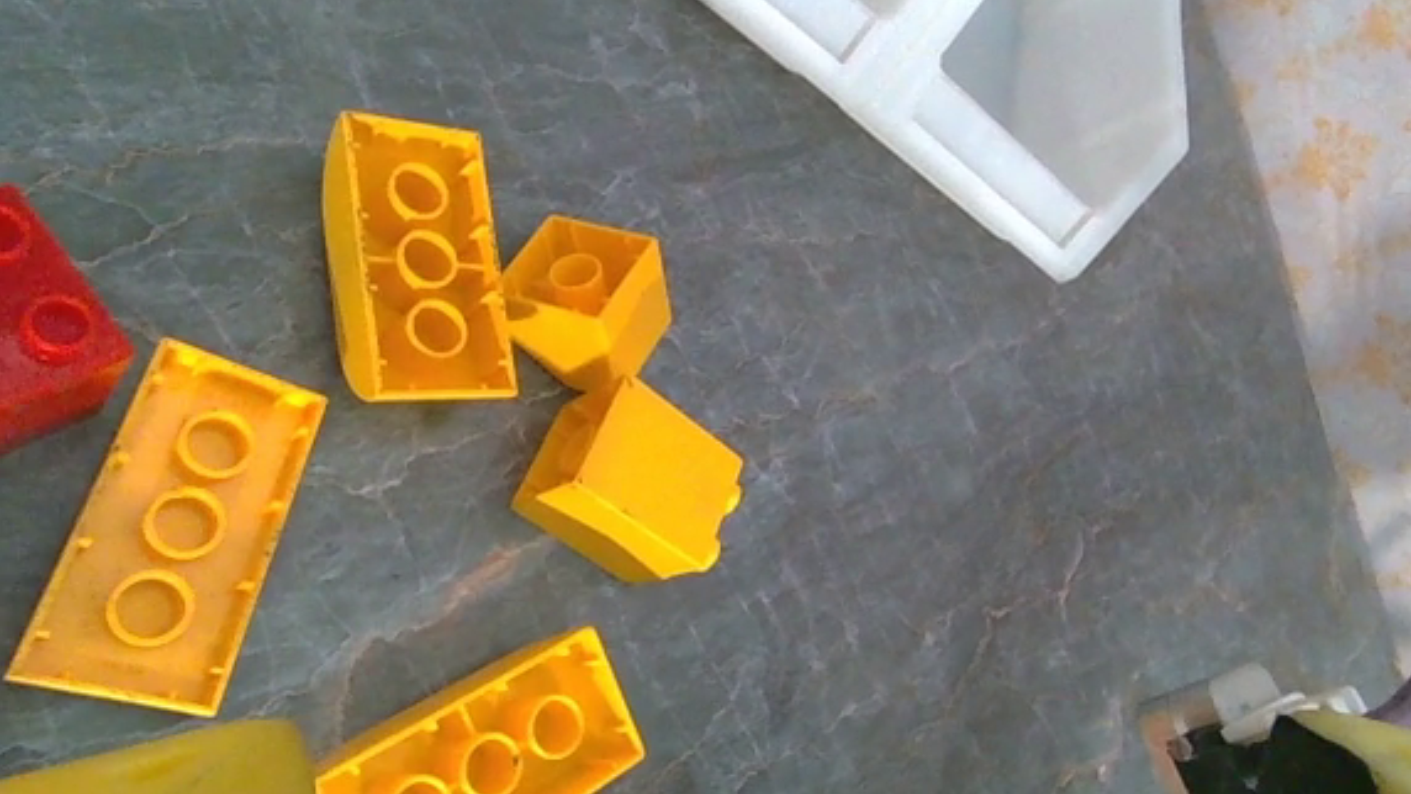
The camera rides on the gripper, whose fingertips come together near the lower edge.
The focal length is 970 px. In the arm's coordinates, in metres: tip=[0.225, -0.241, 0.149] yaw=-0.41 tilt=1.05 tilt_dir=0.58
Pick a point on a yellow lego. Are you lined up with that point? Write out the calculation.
Yellow lego: at (146, 607)
Where the gripper would land if lowered straight down: (343, 768)
Gap right in the picture ≈ -0.034 m
Gap up in the picture ≈ 0.026 m
Picture right, in the arm's axes = (cos(yaw), sin(yaw)) = (cos(-0.41), sin(-0.41)) = (0.917, -0.399)
Picture up, in the arm's axes = (-sin(yaw), cos(yaw)) = (0.399, 0.917)
Move = gap right × picture right + gap up × picture up = -0.034 × (0.917, -0.399) + 0.026 × (0.399, 0.917) = (-0.021, 0.037) m
Goal = tip + move = (0.225, -0.241) + (-0.021, 0.037) = (0.204, -0.204) m
Distance to move = √((-0.021)² + 0.037²) = 0.043 m
Lined up (within 0.02 m)? 0.043 ≥ 0.02, so no
